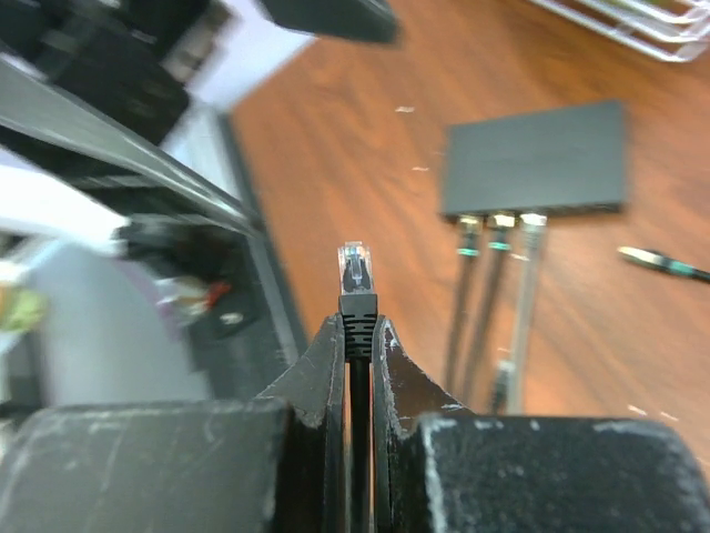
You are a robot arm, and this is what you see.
Q1. How far from the camera would you say pixel <509, 30> is in millimetres? Tell me briefly.
A1. Approximately 478 millimeters.

Q2. Compute the depth difference, pixel <314, 58> minus pixel <433, 393>. [millimetres] Tell me briefly.
A2. 534 millimeters behind.

Q3. Determine whether pixel <687, 241> or pixel <489, 249> is closer to the camera. Tell me briefly.
A3. I'd say pixel <687, 241>.

